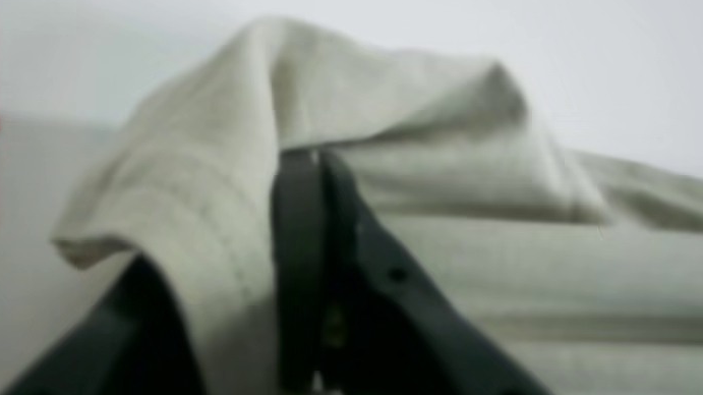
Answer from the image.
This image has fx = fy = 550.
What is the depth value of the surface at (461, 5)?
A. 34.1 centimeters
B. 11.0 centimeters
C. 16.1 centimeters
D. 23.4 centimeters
D
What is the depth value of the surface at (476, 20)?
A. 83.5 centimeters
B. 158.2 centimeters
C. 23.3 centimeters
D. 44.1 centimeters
C
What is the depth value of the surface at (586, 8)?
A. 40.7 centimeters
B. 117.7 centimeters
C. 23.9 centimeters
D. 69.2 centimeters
C
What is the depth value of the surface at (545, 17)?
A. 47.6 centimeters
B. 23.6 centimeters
B
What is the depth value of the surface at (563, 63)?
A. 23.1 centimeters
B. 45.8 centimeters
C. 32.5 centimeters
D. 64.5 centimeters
A
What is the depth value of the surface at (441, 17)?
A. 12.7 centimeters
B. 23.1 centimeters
B
